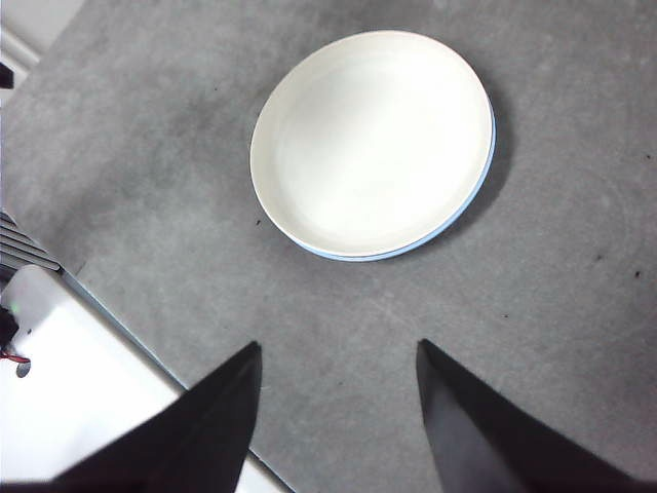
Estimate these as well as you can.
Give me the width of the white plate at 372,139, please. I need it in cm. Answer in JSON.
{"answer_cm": 19.9}
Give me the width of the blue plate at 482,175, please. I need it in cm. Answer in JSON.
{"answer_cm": 20.1}
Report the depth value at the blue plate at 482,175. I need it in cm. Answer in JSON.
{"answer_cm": 34.2}
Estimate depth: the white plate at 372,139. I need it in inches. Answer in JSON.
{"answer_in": 16.1}
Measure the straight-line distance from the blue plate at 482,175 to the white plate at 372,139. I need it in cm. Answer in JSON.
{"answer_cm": 11.0}
